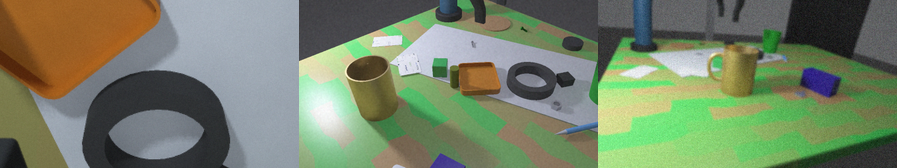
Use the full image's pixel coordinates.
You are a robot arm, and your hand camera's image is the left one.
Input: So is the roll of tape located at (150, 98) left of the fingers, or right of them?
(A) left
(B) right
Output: A
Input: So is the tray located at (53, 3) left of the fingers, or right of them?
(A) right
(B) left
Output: B
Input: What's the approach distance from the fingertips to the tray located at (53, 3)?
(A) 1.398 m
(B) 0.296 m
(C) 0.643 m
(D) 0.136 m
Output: D
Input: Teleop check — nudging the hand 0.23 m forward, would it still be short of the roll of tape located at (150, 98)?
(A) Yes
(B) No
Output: B
